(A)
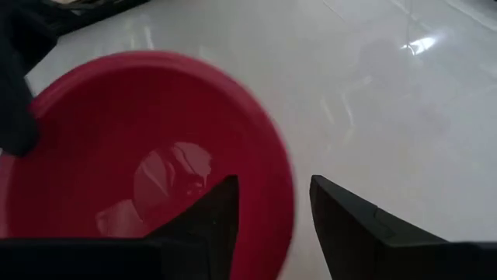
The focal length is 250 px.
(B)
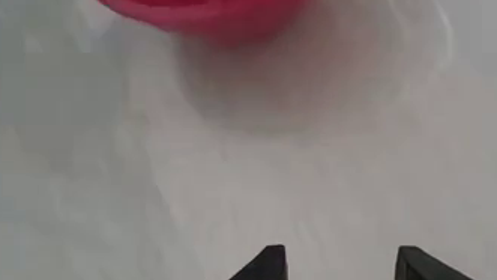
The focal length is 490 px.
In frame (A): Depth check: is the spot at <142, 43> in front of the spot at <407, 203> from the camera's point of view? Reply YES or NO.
NO.
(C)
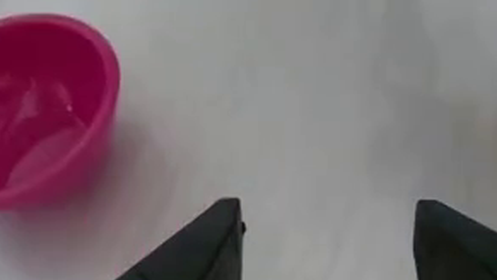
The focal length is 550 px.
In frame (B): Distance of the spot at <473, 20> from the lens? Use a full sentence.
The camera is separated from the spot at <473, 20> by 21 cm.
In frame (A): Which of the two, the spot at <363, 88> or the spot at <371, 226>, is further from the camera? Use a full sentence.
Between the spot at <371, 226> and the spot at <363, 88>, the one that lies farther from the camera is the spot at <363, 88>.
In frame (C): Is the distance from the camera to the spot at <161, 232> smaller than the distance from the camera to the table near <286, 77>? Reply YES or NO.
YES.
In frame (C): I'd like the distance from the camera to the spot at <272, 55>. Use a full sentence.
Seen from the camera, the spot at <272, 55> lies at a depth of 34 cm.
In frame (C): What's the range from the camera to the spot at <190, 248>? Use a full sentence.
In camera coordinates, the spot at <190, 248> has a depth of 8 cm.
